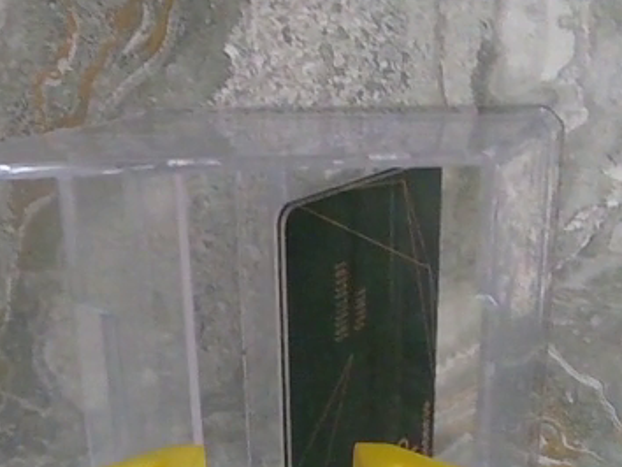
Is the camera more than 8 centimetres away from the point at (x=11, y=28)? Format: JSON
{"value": true}

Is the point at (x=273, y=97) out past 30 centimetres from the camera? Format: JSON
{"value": false}

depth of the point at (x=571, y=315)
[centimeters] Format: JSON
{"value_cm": 15.8}

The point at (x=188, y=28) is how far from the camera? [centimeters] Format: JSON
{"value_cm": 15.4}

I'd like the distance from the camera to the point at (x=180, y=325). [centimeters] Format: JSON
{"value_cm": 17.5}

